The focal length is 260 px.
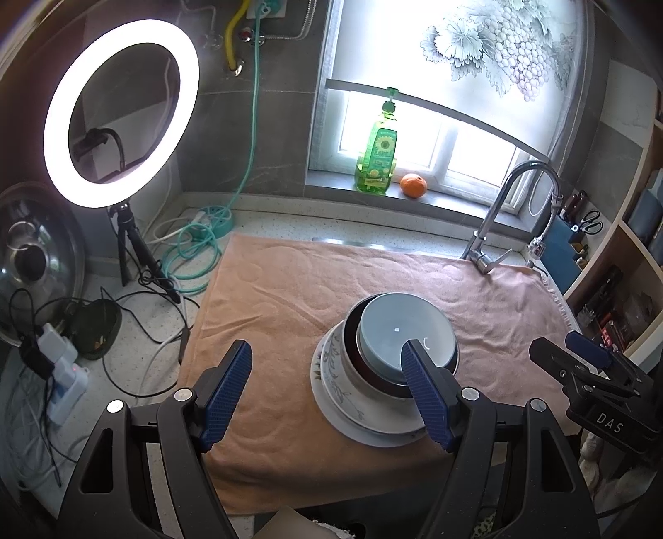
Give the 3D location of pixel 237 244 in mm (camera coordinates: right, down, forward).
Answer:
(-181, -62, 491)

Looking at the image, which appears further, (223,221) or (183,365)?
(223,221)

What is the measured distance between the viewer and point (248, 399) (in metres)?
0.292

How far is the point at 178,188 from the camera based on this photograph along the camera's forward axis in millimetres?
590

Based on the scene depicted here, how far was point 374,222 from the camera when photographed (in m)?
0.683

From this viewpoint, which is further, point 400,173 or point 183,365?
point 400,173

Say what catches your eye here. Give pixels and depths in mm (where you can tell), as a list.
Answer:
- pot lid [33,257]
- ring light [120,112]
- white floral bowl [335,373]: 305 mm
- peach towel [281,299]: 415 mm
- blue-grey bowl [398,332]: 270 mm
- dark brown bowl [369,369]: 234 mm

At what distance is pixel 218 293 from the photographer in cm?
39.8

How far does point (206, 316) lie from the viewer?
0.363 metres

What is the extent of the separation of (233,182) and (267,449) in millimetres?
608

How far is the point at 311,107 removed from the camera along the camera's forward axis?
480 millimetres

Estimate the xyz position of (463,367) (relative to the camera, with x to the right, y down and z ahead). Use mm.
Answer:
(228, 152, 360)

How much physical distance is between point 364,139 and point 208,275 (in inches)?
21.99

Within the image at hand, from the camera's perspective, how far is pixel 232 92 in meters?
0.441

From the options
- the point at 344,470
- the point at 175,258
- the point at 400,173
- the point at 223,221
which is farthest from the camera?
the point at 400,173

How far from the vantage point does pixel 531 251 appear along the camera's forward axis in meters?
0.516

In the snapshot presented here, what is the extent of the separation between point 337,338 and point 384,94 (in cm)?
56.3

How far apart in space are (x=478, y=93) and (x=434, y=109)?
0.151m
